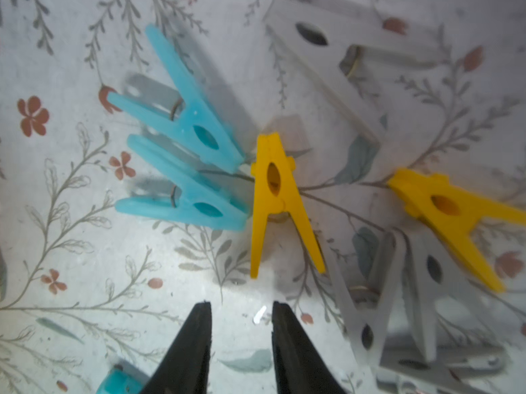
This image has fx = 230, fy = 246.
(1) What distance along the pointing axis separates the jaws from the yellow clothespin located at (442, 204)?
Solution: 8 mm
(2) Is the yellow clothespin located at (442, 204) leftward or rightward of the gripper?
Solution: right
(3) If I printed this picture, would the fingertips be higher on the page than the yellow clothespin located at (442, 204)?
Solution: no
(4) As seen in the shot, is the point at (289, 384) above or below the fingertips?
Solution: below
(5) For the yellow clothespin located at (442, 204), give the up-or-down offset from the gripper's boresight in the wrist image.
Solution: up 47 mm
